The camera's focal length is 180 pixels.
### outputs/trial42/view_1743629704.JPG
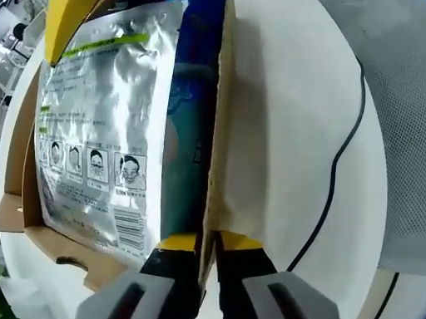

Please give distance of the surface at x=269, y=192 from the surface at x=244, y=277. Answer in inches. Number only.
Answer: 3.3
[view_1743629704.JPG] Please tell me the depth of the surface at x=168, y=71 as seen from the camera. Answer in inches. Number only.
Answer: 3.9
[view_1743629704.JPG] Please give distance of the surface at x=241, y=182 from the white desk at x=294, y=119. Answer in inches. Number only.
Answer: 2.9
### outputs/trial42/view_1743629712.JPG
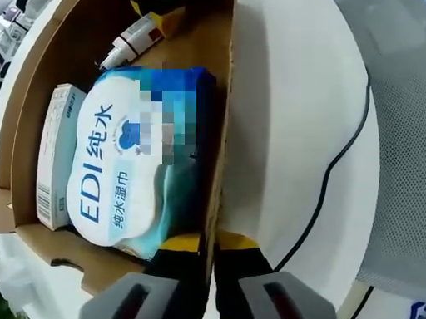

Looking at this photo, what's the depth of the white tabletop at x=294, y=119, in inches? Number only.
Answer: 5.5
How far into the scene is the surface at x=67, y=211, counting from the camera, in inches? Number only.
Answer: 4.0
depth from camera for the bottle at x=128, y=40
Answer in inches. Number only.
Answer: 5.0
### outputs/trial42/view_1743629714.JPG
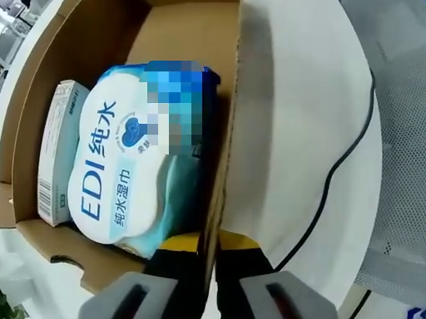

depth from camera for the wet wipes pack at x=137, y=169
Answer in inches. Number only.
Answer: 3.3
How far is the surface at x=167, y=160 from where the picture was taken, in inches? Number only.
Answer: 3.4
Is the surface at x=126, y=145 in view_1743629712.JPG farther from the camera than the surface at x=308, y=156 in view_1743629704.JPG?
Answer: No
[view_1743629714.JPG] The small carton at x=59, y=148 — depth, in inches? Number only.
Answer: 3.6
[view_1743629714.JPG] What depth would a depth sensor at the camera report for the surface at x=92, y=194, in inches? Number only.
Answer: 3.4
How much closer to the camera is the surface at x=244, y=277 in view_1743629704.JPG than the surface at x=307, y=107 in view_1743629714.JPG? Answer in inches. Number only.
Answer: 3.0
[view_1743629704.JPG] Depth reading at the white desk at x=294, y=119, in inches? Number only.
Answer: 5.6
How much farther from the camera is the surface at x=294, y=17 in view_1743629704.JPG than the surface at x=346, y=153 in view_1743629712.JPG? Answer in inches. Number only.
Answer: 1.3
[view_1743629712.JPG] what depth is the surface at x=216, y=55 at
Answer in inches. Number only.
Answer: 5.8
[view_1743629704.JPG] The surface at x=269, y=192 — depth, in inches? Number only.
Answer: 5.4
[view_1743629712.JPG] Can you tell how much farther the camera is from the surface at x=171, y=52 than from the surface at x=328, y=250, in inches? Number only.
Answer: 1.0
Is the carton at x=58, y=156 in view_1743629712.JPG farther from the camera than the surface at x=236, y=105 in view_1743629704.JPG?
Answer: No
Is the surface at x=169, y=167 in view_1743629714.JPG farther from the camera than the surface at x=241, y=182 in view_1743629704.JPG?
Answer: No
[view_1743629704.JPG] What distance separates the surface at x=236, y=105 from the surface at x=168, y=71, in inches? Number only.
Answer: 2.9
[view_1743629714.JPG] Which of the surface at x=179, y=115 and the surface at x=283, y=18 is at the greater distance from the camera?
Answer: surface at x=283, y=18
